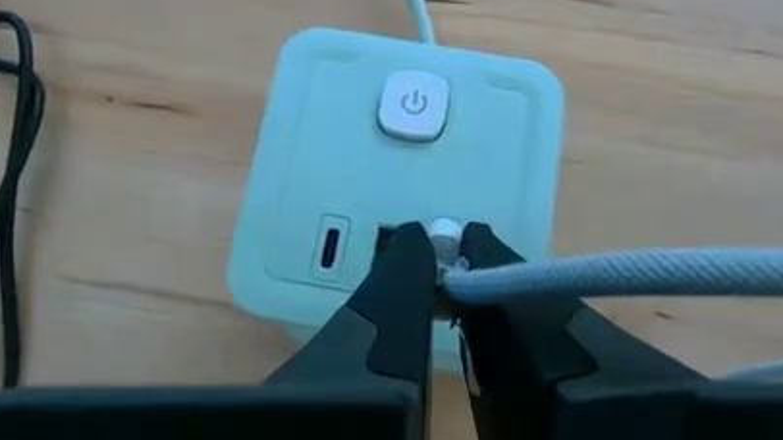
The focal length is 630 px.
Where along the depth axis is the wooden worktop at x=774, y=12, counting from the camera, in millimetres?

235 millimetres or so.

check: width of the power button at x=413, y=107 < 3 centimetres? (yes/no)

yes

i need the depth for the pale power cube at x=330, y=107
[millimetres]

I'd say 139 millimetres.

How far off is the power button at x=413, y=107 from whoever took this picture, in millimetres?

Looks like 137 millimetres.

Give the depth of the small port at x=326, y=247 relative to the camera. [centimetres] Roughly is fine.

The camera is 13 centimetres from the small port at x=326, y=247.

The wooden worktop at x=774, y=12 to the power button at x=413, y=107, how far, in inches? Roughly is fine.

That's roughly 7 inches.

